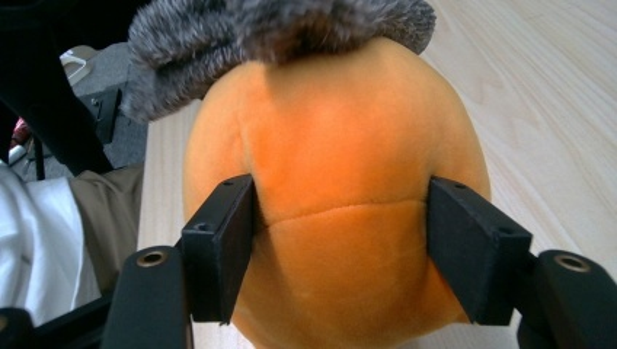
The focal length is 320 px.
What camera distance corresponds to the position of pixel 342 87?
0.330ft

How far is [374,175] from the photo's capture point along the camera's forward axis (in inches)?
3.18

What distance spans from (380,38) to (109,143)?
4.264 ft

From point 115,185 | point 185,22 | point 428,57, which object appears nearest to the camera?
point 185,22

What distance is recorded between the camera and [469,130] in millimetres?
97

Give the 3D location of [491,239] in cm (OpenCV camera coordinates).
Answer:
(3.8, 1.3, 6.5)

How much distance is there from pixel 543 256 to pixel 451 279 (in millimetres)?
22

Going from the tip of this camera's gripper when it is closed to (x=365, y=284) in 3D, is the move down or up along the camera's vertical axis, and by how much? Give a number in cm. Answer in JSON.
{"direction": "down", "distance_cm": 2.2}

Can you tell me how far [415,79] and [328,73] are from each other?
0.091 feet

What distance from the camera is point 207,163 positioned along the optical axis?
93 millimetres

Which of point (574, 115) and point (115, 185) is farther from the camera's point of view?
point (115, 185)

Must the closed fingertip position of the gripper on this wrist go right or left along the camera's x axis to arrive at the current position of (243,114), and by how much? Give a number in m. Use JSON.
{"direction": "left", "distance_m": 0.027}

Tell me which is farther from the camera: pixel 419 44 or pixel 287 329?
pixel 419 44

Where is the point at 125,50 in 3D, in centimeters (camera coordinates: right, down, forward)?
(-87.1, -59.4, 149.9)

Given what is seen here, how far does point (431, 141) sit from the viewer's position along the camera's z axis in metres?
0.09

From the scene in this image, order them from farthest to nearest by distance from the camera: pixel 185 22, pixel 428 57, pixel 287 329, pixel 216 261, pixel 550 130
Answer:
1. pixel 428 57
2. pixel 550 130
3. pixel 185 22
4. pixel 287 329
5. pixel 216 261

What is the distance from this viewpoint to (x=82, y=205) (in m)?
0.29

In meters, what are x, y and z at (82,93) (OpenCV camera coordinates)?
(-0.968, -0.346, 1.343)

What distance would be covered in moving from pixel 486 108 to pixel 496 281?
0.18 m

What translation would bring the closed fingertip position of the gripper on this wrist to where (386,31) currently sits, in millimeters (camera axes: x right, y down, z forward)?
(20, -60, 4)

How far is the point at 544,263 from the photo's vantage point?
6.1 centimetres

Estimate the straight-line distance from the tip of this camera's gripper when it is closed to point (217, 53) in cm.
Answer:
7.0

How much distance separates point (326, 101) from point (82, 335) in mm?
83

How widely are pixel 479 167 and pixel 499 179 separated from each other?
104mm

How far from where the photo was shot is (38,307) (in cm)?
23.0

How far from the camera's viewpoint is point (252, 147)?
3.39 inches
